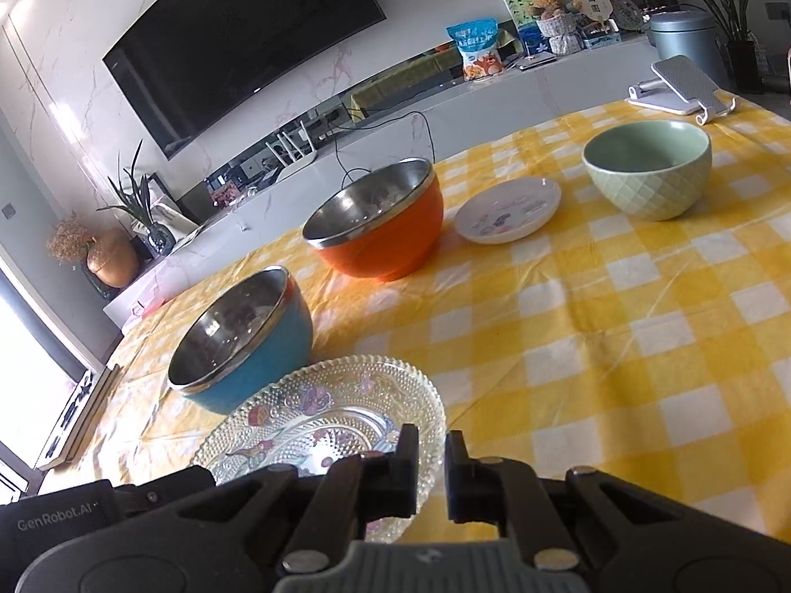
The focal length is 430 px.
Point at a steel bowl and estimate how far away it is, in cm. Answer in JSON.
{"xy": [377, 227], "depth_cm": 29.9}
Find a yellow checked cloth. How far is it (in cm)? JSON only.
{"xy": [712, 355], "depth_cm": 17.8}
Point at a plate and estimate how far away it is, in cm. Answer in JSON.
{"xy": [510, 209], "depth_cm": 35.5}
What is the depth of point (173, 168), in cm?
172.0
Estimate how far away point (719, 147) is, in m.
0.294
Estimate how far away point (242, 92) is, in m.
1.420
